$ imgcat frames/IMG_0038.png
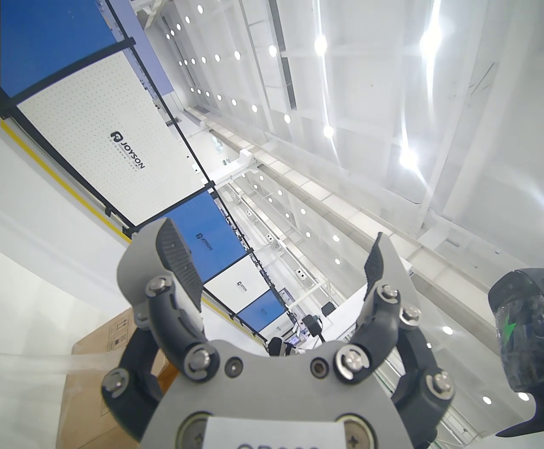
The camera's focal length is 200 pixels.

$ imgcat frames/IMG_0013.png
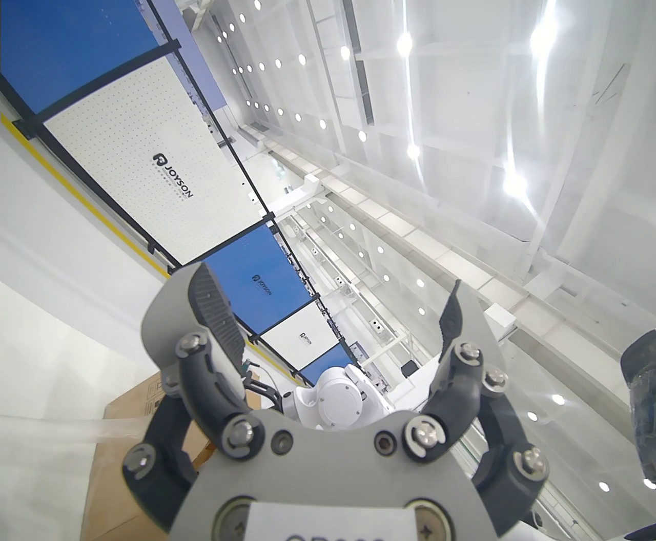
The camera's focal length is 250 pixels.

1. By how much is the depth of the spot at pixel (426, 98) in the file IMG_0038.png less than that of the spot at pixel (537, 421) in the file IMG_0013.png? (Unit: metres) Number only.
1.8
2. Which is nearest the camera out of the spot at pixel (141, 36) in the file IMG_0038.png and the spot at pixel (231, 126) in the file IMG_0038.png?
spot at pixel (141, 36) in the file IMG_0038.png
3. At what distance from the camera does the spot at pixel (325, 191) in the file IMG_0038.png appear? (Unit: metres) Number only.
11.2
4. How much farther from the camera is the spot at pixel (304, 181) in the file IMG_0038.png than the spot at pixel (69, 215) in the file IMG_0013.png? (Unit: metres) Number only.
10.3
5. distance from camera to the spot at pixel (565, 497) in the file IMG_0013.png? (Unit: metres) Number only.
7.2
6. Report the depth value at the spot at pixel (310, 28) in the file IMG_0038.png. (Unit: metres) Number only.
7.7
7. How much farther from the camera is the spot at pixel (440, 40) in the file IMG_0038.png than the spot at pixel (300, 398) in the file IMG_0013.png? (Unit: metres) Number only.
4.7
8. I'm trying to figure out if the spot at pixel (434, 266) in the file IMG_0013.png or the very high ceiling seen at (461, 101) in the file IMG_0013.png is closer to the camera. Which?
very high ceiling seen at (461, 101) in the file IMG_0013.png
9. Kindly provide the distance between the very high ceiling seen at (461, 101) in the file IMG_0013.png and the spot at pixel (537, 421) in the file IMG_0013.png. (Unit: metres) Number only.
11.3
